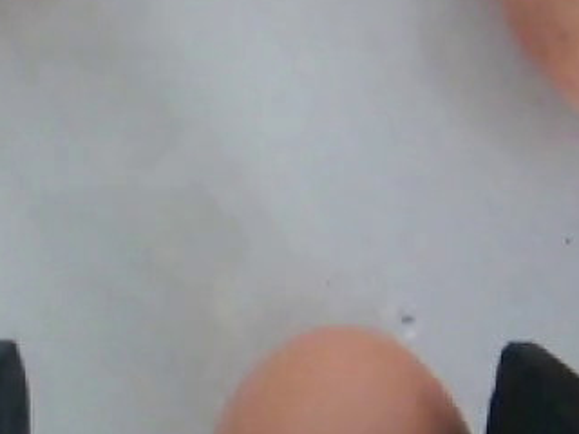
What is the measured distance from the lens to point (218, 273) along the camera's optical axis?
0.16 m

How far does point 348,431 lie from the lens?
0.362ft

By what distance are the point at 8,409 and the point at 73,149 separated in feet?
0.20

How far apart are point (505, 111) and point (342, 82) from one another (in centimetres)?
3.1

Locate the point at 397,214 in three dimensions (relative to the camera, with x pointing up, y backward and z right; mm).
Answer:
(1, -162, 19)

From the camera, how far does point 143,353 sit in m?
0.16

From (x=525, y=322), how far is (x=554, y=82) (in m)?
0.05

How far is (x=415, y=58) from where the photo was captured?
0.16m

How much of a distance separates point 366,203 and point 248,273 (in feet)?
0.08

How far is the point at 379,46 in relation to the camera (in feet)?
0.53

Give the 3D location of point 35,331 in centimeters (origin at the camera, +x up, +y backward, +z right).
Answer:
(-2.0, -15.5, -4.4)

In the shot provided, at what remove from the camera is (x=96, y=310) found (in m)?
0.16

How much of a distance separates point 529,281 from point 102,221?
0.255 feet

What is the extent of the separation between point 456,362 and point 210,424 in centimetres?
4.5

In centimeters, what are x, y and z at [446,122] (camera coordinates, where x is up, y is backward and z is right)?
(1.7, -16.4, 2.9)

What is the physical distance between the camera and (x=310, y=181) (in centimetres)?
16.1

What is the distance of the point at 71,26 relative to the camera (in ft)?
0.52

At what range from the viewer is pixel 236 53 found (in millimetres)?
160
